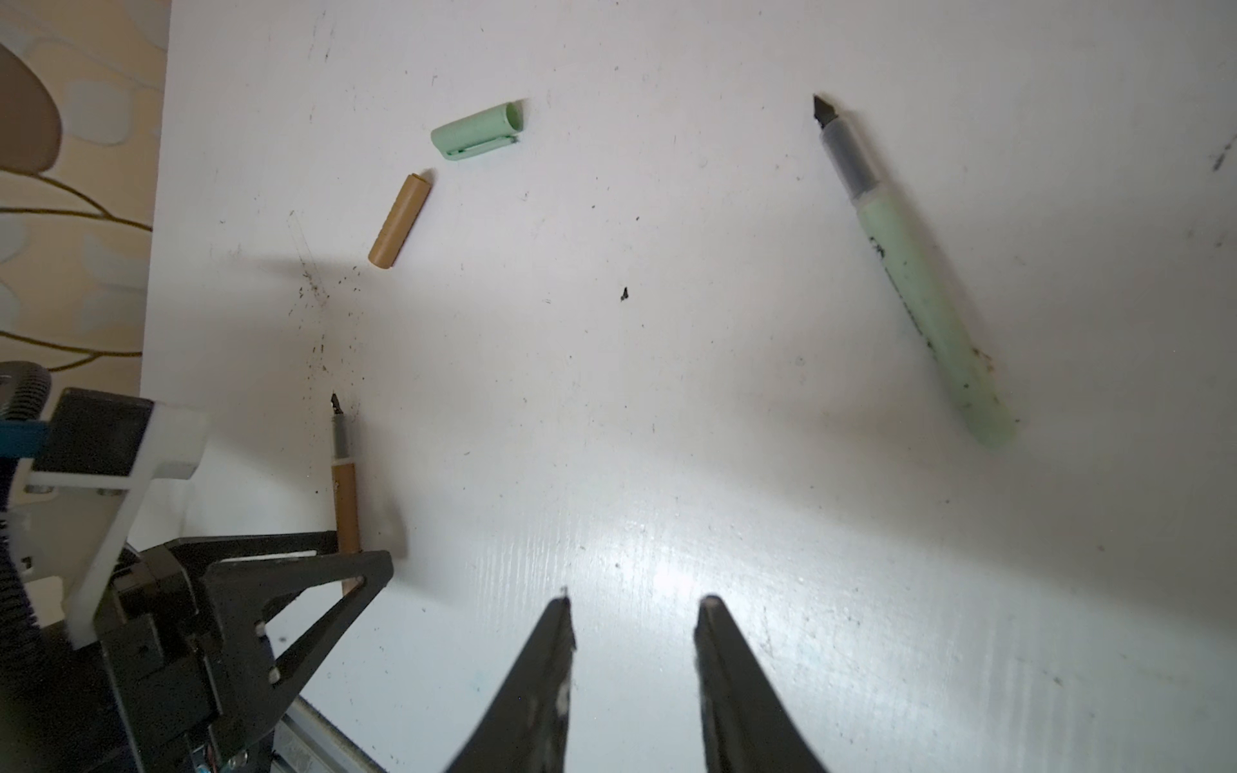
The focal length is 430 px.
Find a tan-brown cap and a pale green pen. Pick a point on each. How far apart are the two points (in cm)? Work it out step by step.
Tan-brown cap: pixel (400, 230), depth ≈ 25.8 cm
Pale green pen: pixel (930, 295), depth ≈ 13.6 cm
Offset across the image ≈ 23.9 cm
Depth offset = 25.8 - 13.6 = 12.2 cm
Total distance = √(offset across the image² + depth offset²) = √(23.9² + 12.2²) = 26.8 cm
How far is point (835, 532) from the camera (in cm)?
15.3
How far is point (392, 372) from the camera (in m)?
0.268
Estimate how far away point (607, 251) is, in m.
0.199
